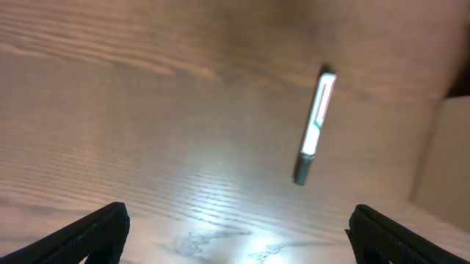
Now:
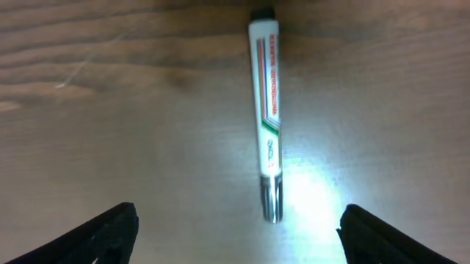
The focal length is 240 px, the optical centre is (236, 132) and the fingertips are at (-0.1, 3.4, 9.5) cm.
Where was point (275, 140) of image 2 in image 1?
[317, 132]
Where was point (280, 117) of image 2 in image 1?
[323, 121]
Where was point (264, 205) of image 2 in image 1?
[296, 171]
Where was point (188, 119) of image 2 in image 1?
[270, 110]
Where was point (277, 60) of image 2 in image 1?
[329, 95]
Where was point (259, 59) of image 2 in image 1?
[321, 92]
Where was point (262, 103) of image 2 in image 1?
[317, 112]
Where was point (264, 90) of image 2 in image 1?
[320, 106]
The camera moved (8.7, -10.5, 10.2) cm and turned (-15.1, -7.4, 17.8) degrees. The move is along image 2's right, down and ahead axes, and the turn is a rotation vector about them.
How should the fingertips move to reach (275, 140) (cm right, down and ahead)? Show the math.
Match in image 1: (317, 132)
Lens distortion: small
With the camera's turn undone = (317, 132) rotated by (15.1, 7.4, -17.8) degrees = (343, 33)
Shift in y = 33 - 140 = -107 px
Pixels from centre = 33 - 132 = -99 px
Depth = (focal length × move down - pixels from centre × move ahead) / shift = (240 × (-10.5) - (-99) × 10.2) / (-107) = (-2520 - (-1009.8)) / (-107) = -1510.2 / (-107) = 14.1 cm
Right of the camera = (x - centre x) × depth / focal length = (275 - 236) × 14.1 / 240 = 2.3 cm
Down from the camera = (y - centre y) × depth / focal length = (140 - 132) × 14.1 / 240 = 0.5 cm
Offset = (right, down, depth) - fingertips = (2.3, 0.5, 14.1) - (-0.1, 3.4, 9.5) = (2.4, -2.9, 4.6) cm
Between the fingers? no
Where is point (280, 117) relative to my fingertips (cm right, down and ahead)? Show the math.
Match in image 1: (323, 121)
Lens distortion: small
With the camera's turn undone = (323, 121) rotated by (15.1, 7.4, -17.8) degrees = (348, 18)
Shift in y = 18 - 117 = -99 px
Pixels from centre = 18 - 132 = -114 px
Depth = (focal length × move down - pixels from centre × move ahead) / shift = (240 × (-10.5) - (-114) × 10.2) / (-99) = (-2520 - (-1162.8)) / (-99) = -1357.2 / (-99) = 13.7 cm
Right of the camera = (x - centre x) × depth / focal length = (280 - 236) × 13.7 / 240 = 2.5 cm
Down from the camera = (y - centre y) × depth / focal length = (117 - 132) × 13.7 / 240 = -0.9 cm
Offset = (right, down, depth) - fingertips = (2.5, -0.9, 13.7) - (-0.1, 3.4, 9.5) = (2.6, -4.3, 4.2) cm
Between the fingers? no
